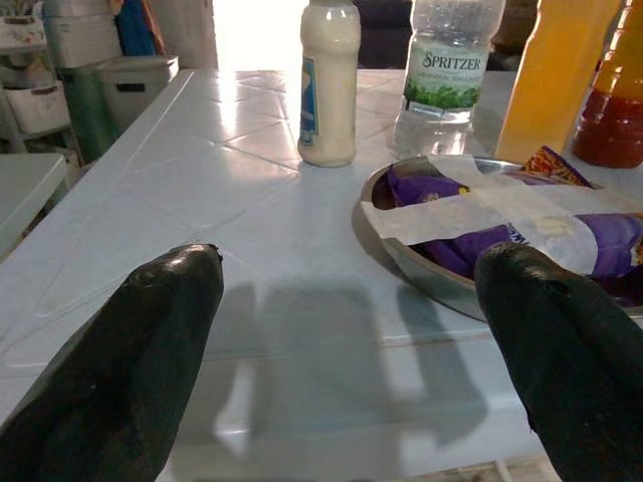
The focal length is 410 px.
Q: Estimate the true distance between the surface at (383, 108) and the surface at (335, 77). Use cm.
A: 23.9
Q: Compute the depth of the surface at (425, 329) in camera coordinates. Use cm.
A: 18.1
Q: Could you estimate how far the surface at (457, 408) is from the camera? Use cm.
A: 14.9
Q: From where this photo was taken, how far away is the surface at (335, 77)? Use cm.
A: 30.3
